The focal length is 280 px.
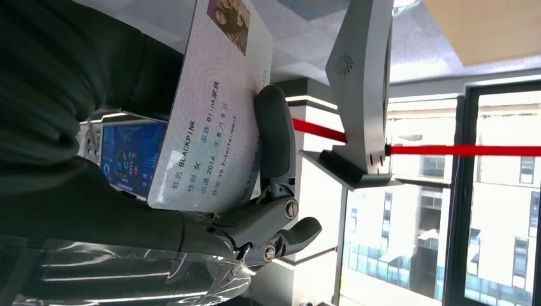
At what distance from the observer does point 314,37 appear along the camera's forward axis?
2089mm

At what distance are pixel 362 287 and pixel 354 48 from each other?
3598mm

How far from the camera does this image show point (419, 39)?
2019 mm

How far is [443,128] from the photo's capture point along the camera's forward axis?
325.3 centimetres

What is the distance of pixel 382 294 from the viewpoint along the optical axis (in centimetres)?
360.1

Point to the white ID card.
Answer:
(210,108)

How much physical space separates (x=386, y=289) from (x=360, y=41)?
3487 millimetres

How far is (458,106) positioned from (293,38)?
6.911 ft

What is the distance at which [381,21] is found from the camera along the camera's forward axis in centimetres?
121.0

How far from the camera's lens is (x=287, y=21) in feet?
6.142

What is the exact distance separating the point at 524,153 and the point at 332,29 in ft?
4.492

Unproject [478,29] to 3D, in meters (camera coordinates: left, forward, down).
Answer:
(-0.277, 0.360, -0.169)

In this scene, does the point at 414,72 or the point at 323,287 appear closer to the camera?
the point at 414,72

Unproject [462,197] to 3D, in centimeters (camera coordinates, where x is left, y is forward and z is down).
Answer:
(-204.4, 289.5, 44.3)

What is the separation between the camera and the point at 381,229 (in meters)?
3.640

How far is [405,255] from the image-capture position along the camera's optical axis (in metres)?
3.437

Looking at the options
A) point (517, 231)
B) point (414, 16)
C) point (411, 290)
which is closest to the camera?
point (414, 16)

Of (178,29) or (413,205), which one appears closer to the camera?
(178,29)
